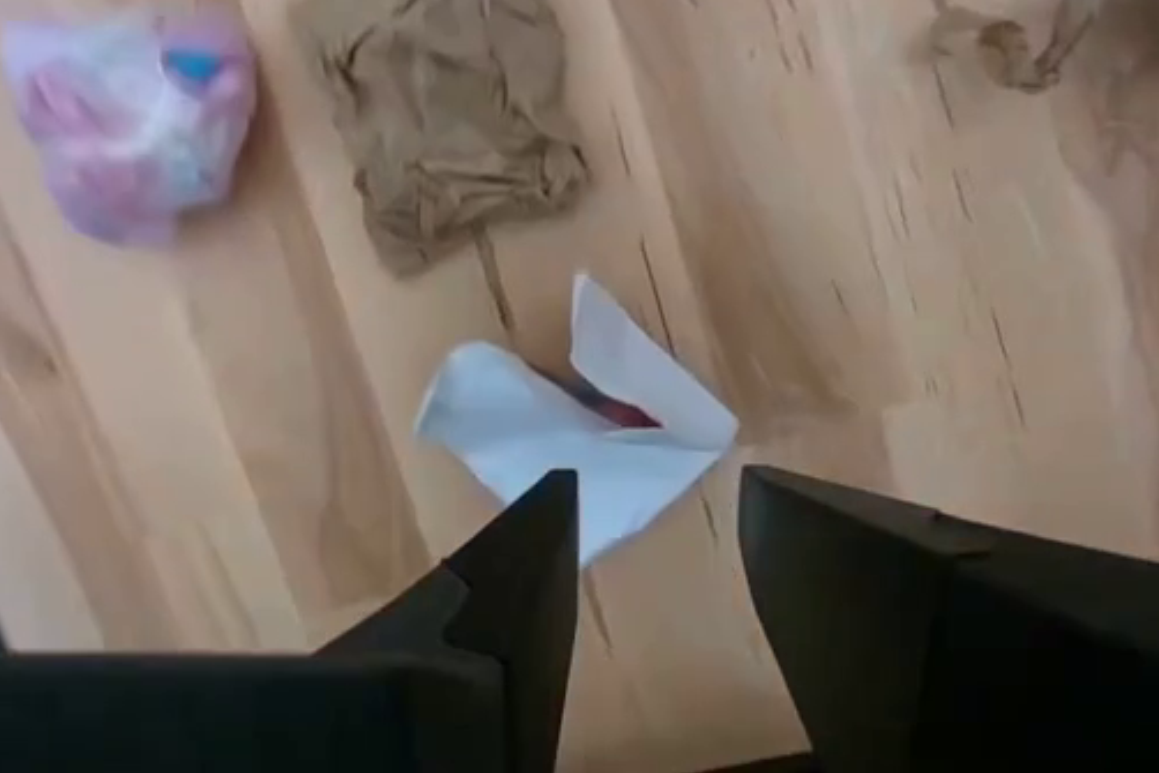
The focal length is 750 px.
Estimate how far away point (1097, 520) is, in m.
0.183
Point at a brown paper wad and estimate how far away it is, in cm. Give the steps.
Pixel: (442, 88)
Edges: (339, 133), (563, 54)
Apparent span = sqrt((563 - 339)^2 + (133 - 54)^2) = 238 px
Physical span: about 5.9 cm
Depth = focal length * physical span / apparent span = 750 * 5.9 / 238 = 18.6 cm
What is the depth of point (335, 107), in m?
0.184
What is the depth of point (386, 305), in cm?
19.5
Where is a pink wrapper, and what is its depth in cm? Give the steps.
Pixel: (128, 86)
Edges: (123, 12), (147, 242)
Apparent span = sqrt((147 - 123)^2 + (242 - 12)^2) = 231 px
Physical span: about 5.3 cm
Depth = focal length * physical span / apparent span = 750 * 5.3 / 231 = 17.2 cm
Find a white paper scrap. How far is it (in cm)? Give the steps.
Pixel: (573, 418)
Edges: (490, 341), (663, 510)
Apparent span = sqrt((663 - 490)^2 + (510 - 341)^2) = 242 px
Physical span: about 6.2 cm
Depth = focal length * physical span / apparent span = 750 * 6.2 / 242 = 19.2 cm
